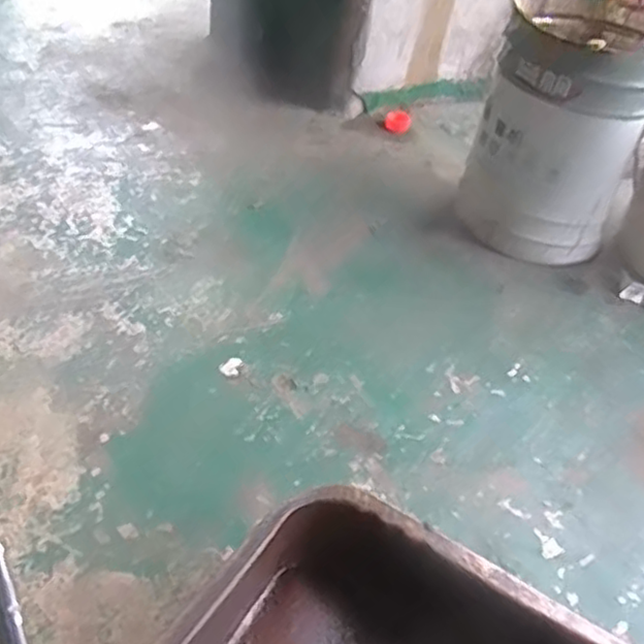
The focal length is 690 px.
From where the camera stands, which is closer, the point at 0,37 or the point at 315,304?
the point at 315,304

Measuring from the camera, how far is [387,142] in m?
1.396

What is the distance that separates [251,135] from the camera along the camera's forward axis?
136.5 centimetres

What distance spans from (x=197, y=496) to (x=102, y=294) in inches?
13.93

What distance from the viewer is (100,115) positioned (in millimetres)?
1359

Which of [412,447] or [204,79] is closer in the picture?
[412,447]

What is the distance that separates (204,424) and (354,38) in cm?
88.3

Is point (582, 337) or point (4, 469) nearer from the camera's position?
point (4, 469)

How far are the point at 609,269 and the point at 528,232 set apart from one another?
0.147 m

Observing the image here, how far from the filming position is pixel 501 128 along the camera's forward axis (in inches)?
41.64

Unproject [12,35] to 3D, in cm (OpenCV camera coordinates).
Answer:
(-74.1, -68.6, 163.7)

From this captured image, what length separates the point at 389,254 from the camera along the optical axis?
1.081 m

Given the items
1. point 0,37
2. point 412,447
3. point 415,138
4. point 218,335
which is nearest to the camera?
point 412,447

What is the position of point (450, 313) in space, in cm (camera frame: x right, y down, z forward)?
(17.9, -1.2, 98.3)

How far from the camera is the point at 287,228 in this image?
1.109m

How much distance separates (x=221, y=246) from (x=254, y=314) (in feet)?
0.541

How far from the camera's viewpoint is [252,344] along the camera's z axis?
2.989ft

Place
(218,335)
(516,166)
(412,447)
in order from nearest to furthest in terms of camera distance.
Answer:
(412,447)
(218,335)
(516,166)

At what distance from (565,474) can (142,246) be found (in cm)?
66.4

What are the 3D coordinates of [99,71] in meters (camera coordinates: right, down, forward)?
(-0.489, -0.549, 1.509)

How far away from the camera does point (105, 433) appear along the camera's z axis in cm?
77.6

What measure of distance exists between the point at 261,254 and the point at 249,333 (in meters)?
0.173

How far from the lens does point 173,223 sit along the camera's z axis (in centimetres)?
109.6
